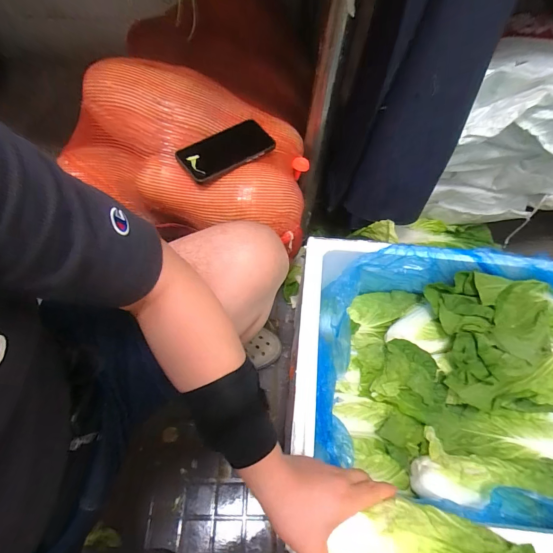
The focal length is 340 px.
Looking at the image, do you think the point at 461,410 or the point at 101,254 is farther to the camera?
the point at 461,410

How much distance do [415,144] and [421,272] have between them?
0.23 metres

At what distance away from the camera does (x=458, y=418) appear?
0.63 m

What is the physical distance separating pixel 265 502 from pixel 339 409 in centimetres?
29.4

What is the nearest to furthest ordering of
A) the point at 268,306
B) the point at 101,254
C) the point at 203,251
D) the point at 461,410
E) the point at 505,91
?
the point at 101,254 < the point at 203,251 < the point at 268,306 < the point at 505,91 < the point at 461,410

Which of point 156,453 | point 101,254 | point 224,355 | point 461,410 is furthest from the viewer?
point 156,453

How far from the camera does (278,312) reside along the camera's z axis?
2.899ft

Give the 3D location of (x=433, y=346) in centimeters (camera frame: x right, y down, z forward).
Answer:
(30.6, 13.6, 65.8)

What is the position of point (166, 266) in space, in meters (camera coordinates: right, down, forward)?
(-0.104, -0.009, 0.321)

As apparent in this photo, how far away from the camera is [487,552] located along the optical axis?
0.35 m

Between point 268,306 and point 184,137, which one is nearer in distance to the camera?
point 268,306

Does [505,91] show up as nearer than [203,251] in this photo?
No

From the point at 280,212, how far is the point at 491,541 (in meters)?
0.50

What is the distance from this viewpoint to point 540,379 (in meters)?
0.56

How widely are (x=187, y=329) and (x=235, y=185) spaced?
310 mm

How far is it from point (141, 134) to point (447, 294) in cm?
62.8

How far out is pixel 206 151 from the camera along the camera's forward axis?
56.3 cm

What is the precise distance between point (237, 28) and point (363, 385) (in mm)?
928

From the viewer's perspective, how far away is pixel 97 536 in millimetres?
631

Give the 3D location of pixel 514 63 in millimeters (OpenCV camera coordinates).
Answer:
(380, -339, 539)

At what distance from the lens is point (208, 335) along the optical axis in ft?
1.05

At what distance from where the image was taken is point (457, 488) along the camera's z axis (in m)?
0.53

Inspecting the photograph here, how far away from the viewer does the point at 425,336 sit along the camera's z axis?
0.66 m
